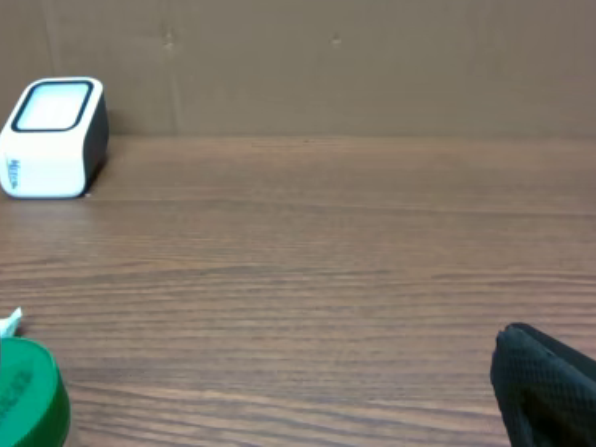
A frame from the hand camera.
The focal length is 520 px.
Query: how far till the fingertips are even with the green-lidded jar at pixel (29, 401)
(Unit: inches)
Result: 2.9 in from the fingertips.
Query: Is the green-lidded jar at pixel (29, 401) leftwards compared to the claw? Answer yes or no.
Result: yes
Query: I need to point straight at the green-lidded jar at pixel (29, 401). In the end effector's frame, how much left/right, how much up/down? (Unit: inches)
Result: It's 3.4 in to the left and 4.1 in down.
